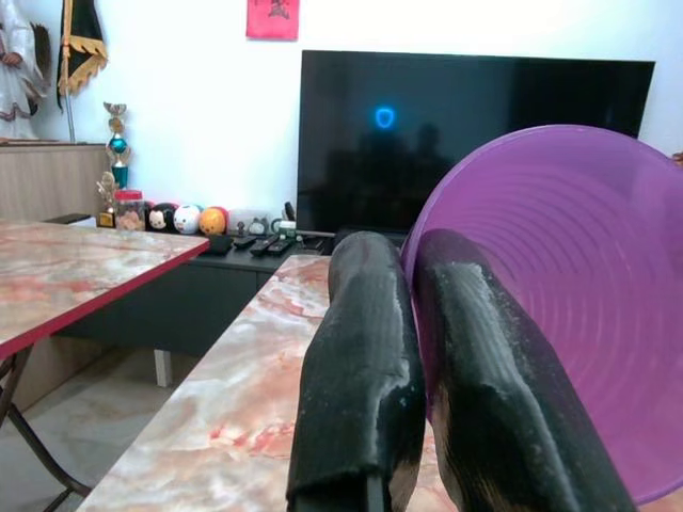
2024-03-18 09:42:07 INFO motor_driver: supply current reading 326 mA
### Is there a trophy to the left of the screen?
Yes, a trophy stands to the left of the screen.

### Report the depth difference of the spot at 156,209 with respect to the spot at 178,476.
about 138.3cm

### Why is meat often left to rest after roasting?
Resting lets the juices settle back through the meat, so less runs out when it is carved.

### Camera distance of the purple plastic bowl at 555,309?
about 13.7cm

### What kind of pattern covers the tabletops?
A reddish, marble-like pattern

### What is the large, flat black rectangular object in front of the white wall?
A television

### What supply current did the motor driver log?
326 mA

